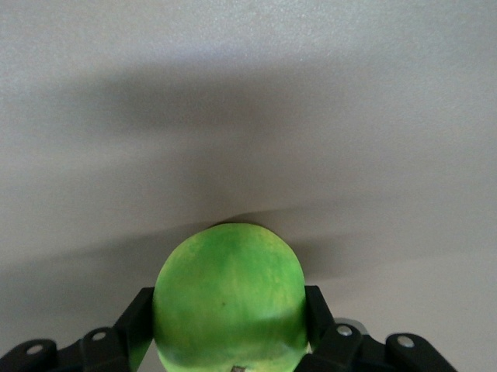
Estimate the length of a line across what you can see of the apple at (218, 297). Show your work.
Actual size ≈ 6.8 cm
Endpoints: (153, 297), (304, 297)
Size in the image = 304 − 153 = 151 px
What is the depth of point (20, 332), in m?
0.209
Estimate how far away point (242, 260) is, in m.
0.132
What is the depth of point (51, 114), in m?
0.144
